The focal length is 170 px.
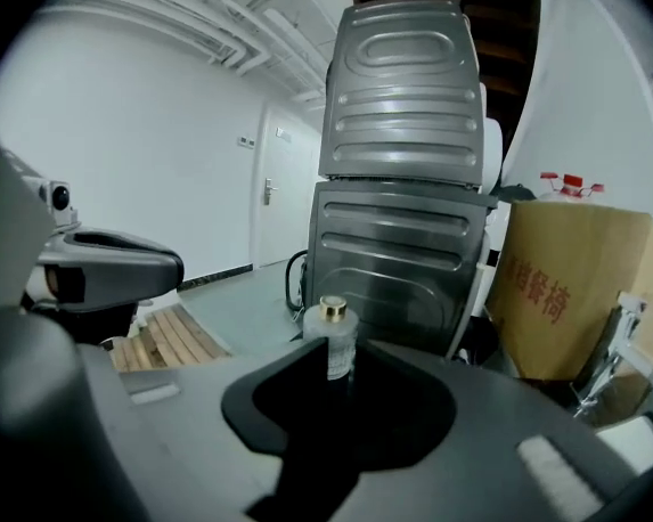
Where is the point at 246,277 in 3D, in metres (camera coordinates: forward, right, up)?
(1.883, -0.906, -0.189)

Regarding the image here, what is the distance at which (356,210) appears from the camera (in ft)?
1.537

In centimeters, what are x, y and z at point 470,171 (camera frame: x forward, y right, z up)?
(30.1, 33.9, 21.5)

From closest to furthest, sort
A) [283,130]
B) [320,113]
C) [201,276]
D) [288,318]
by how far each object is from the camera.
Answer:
[288,318] → [201,276] → [283,130] → [320,113]

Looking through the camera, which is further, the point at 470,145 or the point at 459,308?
the point at 459,308

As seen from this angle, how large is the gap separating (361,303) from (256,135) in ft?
6.778

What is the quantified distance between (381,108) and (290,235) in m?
2.235

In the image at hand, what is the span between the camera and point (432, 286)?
405mm

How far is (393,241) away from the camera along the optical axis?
0.434 meters

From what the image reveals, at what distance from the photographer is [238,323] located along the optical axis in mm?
1173

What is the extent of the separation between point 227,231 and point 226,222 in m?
0.096

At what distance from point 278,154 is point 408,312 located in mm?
2247

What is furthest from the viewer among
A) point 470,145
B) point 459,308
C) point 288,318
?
point 288,318

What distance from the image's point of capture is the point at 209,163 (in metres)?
1.314

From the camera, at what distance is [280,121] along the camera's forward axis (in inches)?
69.33

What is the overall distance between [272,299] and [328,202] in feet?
4.059

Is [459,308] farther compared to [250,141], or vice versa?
[250,141]

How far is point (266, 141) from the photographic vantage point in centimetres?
171.3

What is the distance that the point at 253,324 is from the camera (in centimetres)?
117.9

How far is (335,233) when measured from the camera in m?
0.514

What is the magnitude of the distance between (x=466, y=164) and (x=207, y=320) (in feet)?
5.382

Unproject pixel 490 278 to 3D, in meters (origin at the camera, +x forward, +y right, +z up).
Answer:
(0.584, 0.740, -0.087)

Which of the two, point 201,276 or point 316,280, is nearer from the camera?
point 316,280
